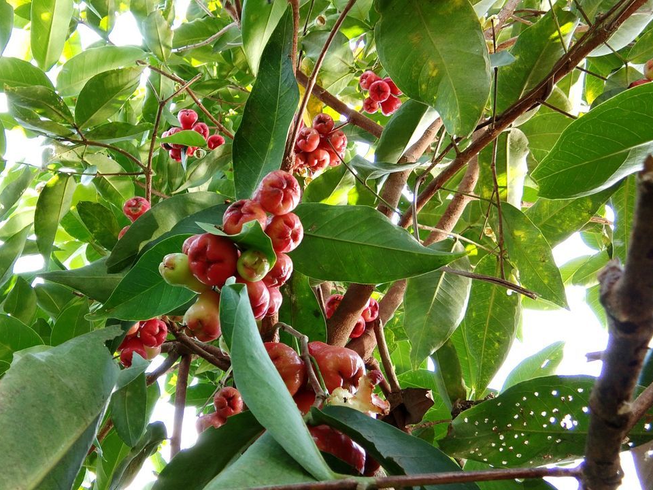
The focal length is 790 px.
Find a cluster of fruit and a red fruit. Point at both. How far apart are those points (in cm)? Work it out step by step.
Cluster of fruit: pixel (235, 260), depth ≈ 68.1 cm
Red fruit: pixel (212, 259), depth ≈ 67.7 cm
Offset in the image plane ≈ 1.9 cm
Depth offset = 68.1 - 67.7 = 0.4 cm
Straight-line distance = sqrt(offset in the image plane^2 + depth offset^2) = sqrt(1.9^2 + 0.4^2) = 1.9 cm
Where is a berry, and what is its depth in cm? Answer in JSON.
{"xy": [204, 316], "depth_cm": 71.9}
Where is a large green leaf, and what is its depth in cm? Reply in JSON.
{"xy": [265, 382], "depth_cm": 53.5}
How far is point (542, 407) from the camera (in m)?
0.72
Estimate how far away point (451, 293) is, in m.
0.94
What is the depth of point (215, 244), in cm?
67.6
